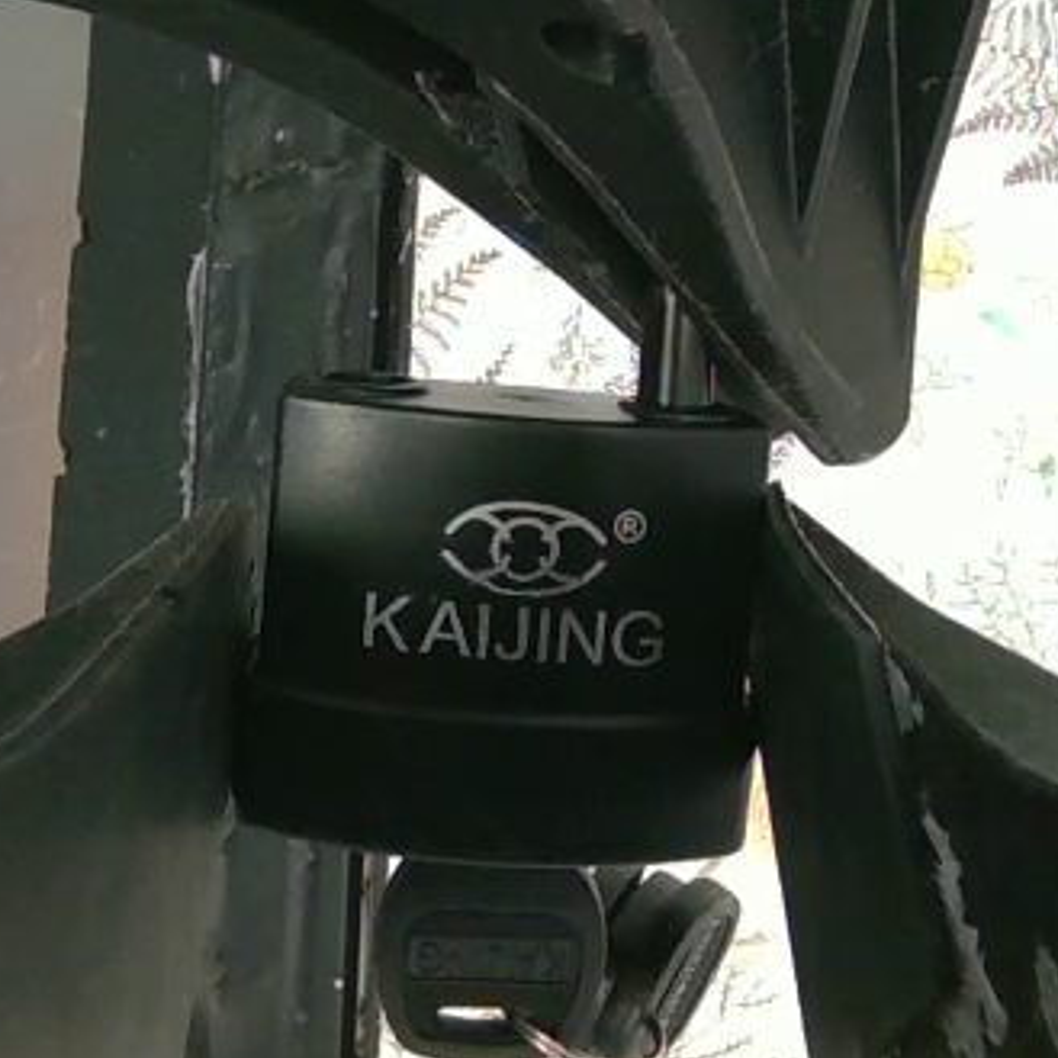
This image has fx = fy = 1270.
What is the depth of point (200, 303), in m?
0.42
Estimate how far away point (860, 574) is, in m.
0.12
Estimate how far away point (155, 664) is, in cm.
10.2
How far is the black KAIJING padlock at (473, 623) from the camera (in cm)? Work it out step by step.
Actual size ≈ 5.0 cm
Endpoints: (264, 607), (748, 645)
Size in the image = √((748 - 264)² + (645 - 607)²) = 485 px
Depth = focal length × actual size / size in the image = 1270 × 5.0 / 485 = 13.1 cm
